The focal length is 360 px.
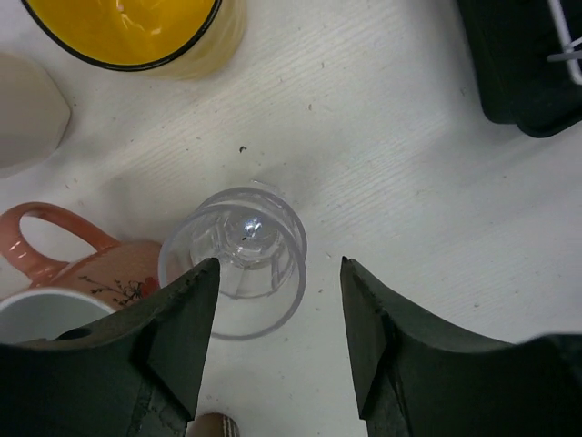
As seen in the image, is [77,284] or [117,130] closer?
[77,284]

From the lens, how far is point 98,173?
24.4 centimetres

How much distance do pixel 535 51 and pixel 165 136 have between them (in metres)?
0.225

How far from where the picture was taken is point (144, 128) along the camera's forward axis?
236 mm

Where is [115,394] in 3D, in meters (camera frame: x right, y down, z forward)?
(-0.033, 0.032, 0.064)

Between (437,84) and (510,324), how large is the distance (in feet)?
0.645

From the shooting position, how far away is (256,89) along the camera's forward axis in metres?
0.230

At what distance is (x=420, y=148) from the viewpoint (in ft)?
0.794

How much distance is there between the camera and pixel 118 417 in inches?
2.62

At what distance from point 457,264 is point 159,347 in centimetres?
24.0

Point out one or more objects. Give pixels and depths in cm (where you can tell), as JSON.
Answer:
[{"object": "clear glass", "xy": [234, 262]}, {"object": "worktop", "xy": [382, 164], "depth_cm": 24.5}, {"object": "yellow mug", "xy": [136, 32], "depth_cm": 21.8}]

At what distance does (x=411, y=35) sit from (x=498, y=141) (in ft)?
0.306

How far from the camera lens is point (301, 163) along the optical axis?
9.60 inches

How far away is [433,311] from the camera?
0.277 metres

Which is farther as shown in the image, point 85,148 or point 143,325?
point 85,148

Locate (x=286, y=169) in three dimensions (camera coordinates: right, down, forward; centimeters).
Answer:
(-0.7, -3.5, 24.5)

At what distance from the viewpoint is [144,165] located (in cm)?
24.3

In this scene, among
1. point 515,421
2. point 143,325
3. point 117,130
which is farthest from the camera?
point 117,130
